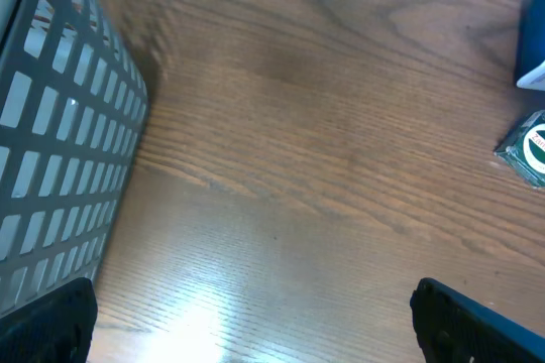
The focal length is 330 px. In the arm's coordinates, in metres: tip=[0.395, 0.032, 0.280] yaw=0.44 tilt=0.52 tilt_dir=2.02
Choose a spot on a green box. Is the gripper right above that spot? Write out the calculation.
Green box: at (534, 150)
Spot straight below the gripper: (248, 227)
Offset right in the picture ≈ 0.318 m
Offset up in the picture ≈ 0.090 m
Picture right, in the arm's axes = (cos(yaw), sin(yaw)) = (cos(0.44), sin(0.44)) = (0.905, 0.426)
Picture up, in the arm's axes = (-sin(yaw), cos(yaw)) = (-0.426, 0.905)
Move = offset right × picture right + offset up × picture up = 0.318 × (0.905, 0.426) + 0.090 × (-0.426, 0.905) = (0.249, 0.217) m
New position = tip + move = (0.395, 0.032) + (0.249, 0.217) = (0.644, 0.249) m
Length of the move = √(0.249² + 0.217²) = 0.330 m
Lined up (within 0.02 m)? 0.330 ≥ 0.02, so no
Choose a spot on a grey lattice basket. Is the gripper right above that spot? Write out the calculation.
Grey lattice basket: at (36, 92)
Spot straight below the gripper: (248, 227)
Offset right in the picture ≈ -0.112 m
Offset up in the picture ≈ 0.084 m
Picture right, in the arm's axes = (cos(yaw), sin(yaw)) = (cos(0.44), sin(0.44)) = (0.905, 0.426)
Picture up, in the arm's axes = (-sin(yaw), cos(yaw)) = (-0.426, 0.905)
Move = offset right × picture right + offset up × picture up = -0.112 × (0.905, 0.426) + 0.084 × (-0.426, 0.905) = (-0.137, 0.028) m
New position = tip + move = (0.395, 0.032) + (-0.137, 0.028) = (0.258, 0.060) m
Length of the move = √((-0.137)² + 0.028²) = 0.140 m
Lined up (within 0.02 m)? 0.140 ≥ 0.02, so no
